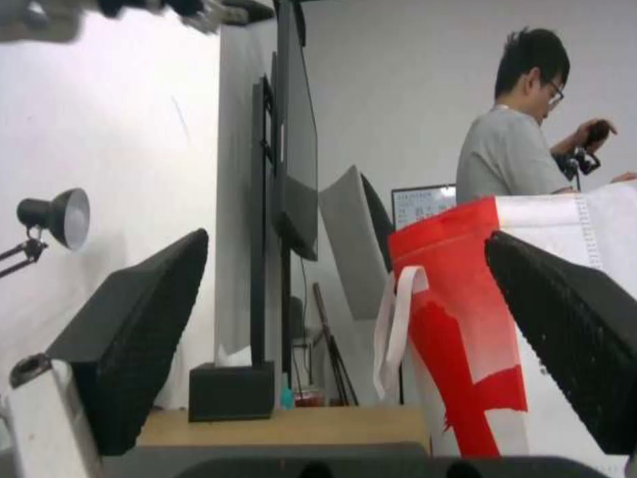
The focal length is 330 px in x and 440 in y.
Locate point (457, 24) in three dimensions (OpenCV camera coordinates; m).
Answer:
(1.297, -1.490, 3.051)

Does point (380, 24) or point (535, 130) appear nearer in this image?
point (535, 130)

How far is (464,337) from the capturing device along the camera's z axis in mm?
313

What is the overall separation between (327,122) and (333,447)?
9.102ft

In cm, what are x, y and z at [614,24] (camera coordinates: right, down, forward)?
(252.3, -137.2, 280.4)

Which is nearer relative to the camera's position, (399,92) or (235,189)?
(235,189)

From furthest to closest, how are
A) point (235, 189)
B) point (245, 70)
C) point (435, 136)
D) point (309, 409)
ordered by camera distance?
point (435, 136), point (245, 70), point (235, 189), point (309, 409)

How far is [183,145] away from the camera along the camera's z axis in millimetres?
1027

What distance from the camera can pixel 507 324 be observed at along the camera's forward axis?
0.297 metres

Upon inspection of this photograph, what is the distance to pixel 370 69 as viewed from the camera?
3.151m

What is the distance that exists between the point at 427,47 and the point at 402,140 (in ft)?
2.368

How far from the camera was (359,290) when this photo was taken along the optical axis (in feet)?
6.624

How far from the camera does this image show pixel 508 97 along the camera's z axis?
118.7cm

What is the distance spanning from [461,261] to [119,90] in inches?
45.40

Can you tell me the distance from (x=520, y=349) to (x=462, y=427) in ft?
0.255

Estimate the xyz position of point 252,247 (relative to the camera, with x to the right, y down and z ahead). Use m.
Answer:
(-0.217, 0.023, 1.102)

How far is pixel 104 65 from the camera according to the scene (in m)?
1.087

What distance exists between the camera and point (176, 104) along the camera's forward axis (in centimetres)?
104.6

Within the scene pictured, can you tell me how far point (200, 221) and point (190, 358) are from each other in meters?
0.301

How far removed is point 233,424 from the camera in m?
0.783

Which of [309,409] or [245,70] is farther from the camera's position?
[245,70]

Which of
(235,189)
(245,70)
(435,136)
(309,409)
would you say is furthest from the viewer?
(435,136)

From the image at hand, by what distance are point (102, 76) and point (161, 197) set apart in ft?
1.279
